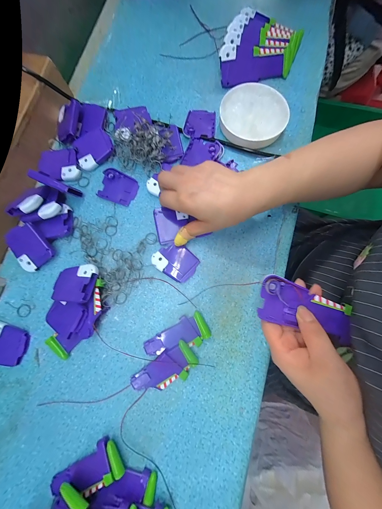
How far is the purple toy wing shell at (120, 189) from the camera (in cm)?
31.6
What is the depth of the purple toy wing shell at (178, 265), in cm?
29.2
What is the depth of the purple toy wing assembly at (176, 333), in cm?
27.2
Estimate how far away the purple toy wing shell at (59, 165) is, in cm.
32.0
